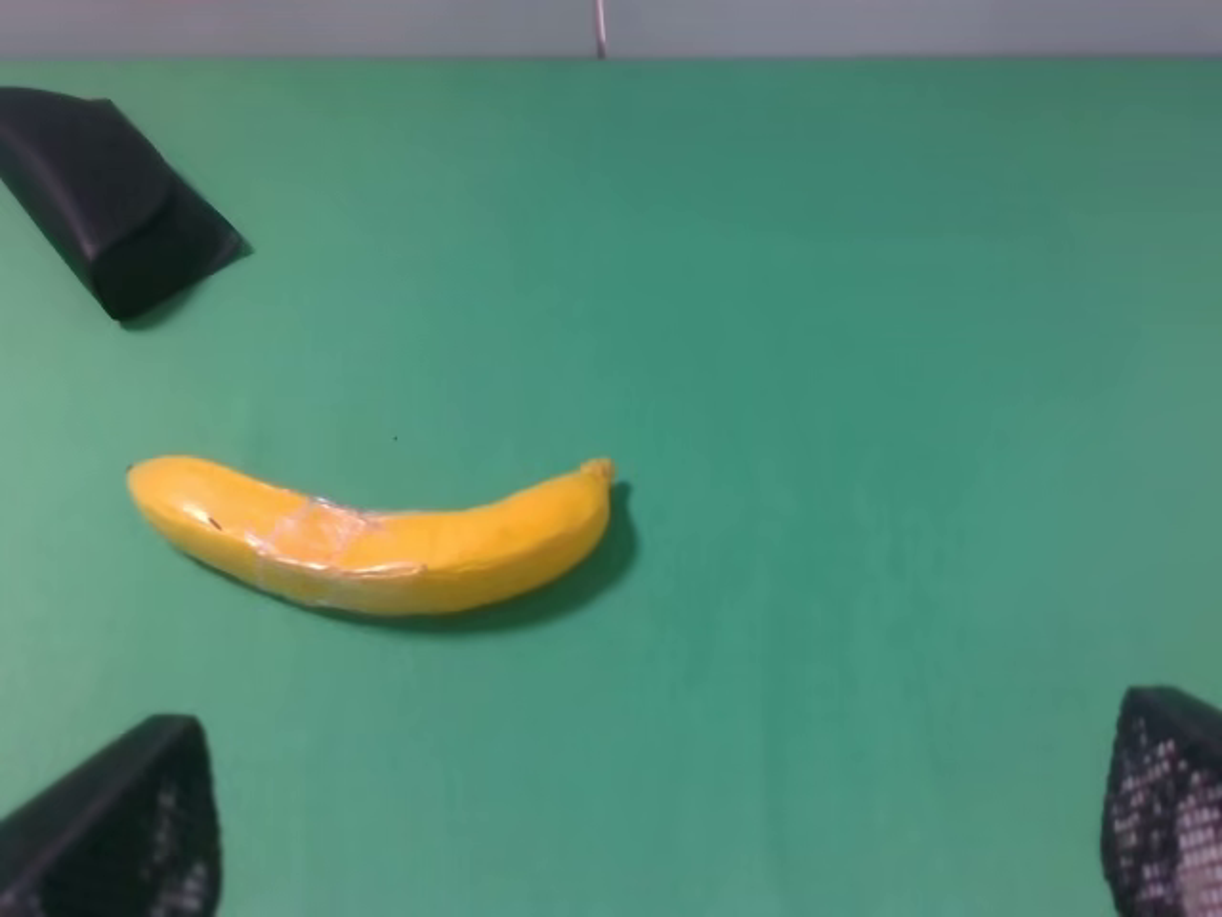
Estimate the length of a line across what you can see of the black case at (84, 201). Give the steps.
Real size ≈ 6.4 cm
Edges: (44, 235), (151, 146)
Size in the image = √((151 − 44)² + (235 − 146)²) = 139 px
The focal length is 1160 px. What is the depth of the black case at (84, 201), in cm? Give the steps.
Distance = focal length × real size / size in the image = 1160 × 6.4 / 139 = 53.4 cm
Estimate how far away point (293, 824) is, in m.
0.372
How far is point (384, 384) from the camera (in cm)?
49.6
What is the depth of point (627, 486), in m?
0.454
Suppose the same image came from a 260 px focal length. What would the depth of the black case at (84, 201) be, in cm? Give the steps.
Distance = focal length × real size / size in the image = 260 × 6.4 / 139 = 12.0 cm
